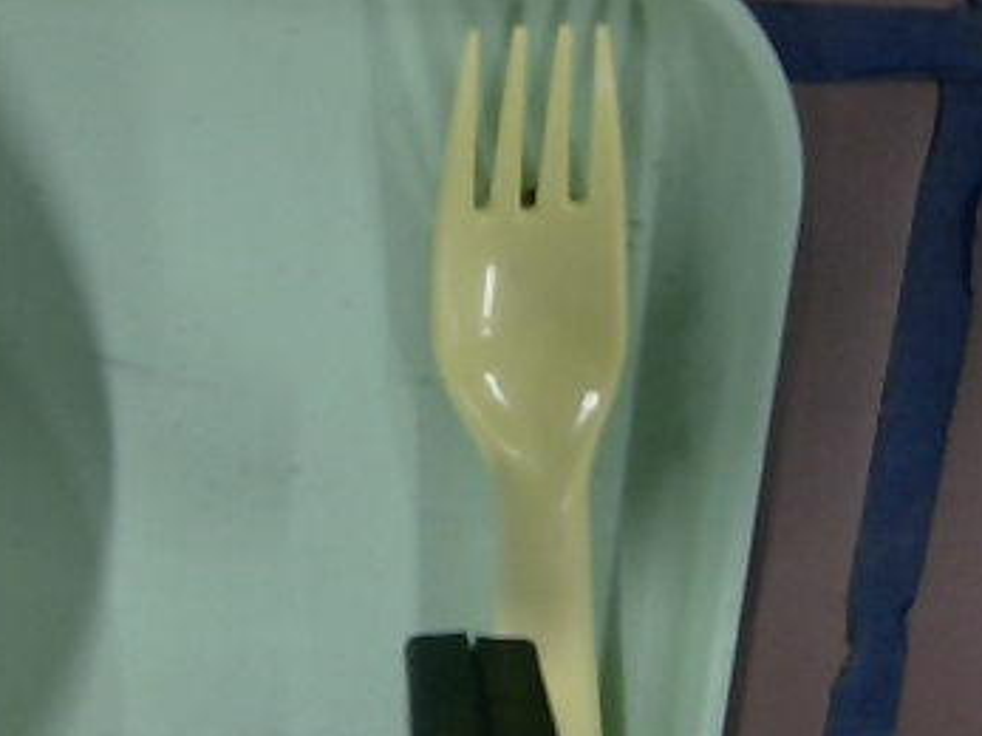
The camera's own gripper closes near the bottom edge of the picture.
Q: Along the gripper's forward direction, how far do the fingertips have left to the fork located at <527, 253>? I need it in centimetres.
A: 1.2 centimetres
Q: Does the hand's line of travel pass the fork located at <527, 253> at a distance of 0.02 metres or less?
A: no
